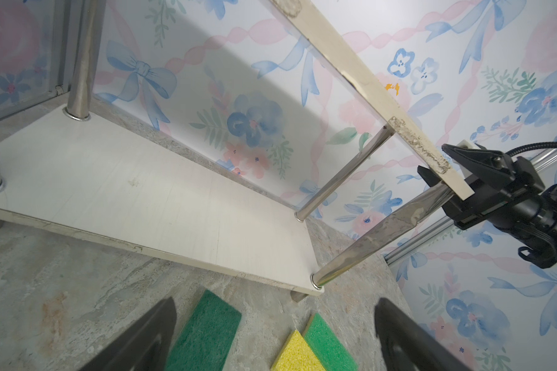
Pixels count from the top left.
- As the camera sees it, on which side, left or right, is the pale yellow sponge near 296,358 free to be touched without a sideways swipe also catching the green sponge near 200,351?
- Right.
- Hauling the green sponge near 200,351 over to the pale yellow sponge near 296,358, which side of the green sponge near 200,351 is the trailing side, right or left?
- Left.
